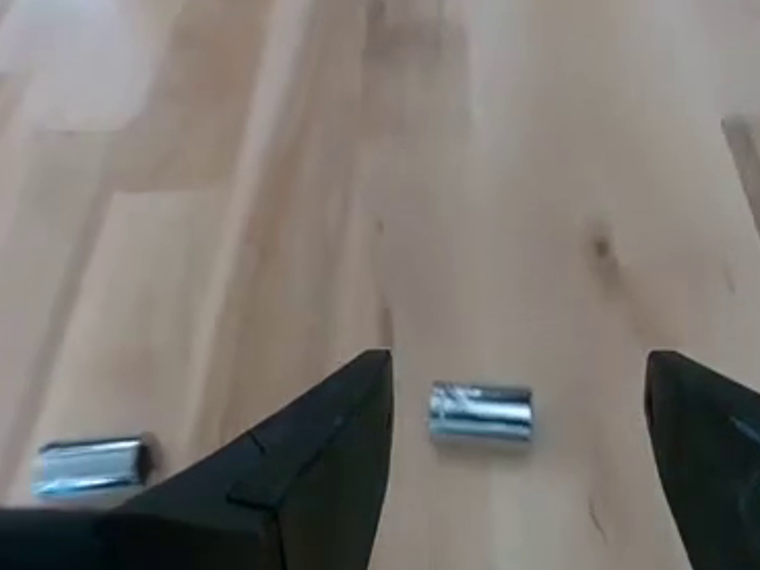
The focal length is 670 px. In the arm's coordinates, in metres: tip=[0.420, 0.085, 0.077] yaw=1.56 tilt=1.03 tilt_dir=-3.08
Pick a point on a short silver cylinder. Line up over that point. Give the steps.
Short silver cylinder: pixel (478, 412)
Spot straight below the gripper: (532, 517)
Offset right in the image ≈ -0.012 m
Offset up in the image ≈ 0.022 m
Image right, in the arm's axes = (cos(yaw), sin(yaw)) = (cos(1.56), sin(1.56)) = (0.011, 1.000)
Image up, in the arm's axes = (-sin(yaw), cos(yaw)) = (-1.000, 0.011)
Move = offset right · image right + offset up · image up = -0.012 · (0.011, 1.000) + 0.022 · (-1.000, 0.011) = (-0.022, -0.012) m
Goal = tip + move = (0.420, 0.085) + (-0.022, -0.012) = (0.398, 0.073) m
Length of the move = √((-0.022)² + (-0.012)²) = 0.025 m
Lined up before moving (within 0.02 m)? 0.025 ≥ 0.02, so no
